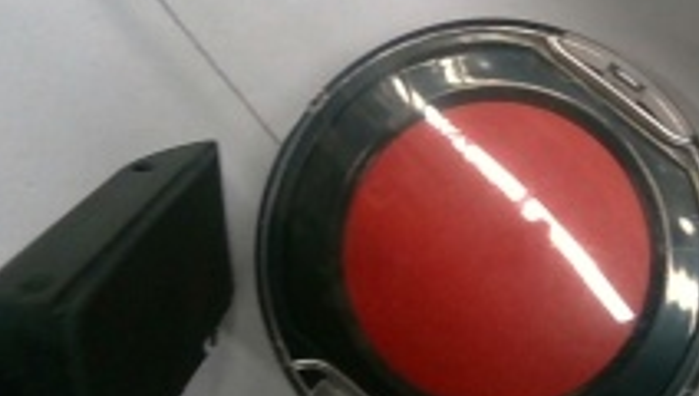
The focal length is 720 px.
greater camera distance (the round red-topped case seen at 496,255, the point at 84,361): The round red-topped case seen at 496,255
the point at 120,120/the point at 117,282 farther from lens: The point at 120,120
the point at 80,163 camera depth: 4.4 inches
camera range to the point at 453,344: 3.6 inches
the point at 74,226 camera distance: 3.0 inches
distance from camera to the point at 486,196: 3.7 inches
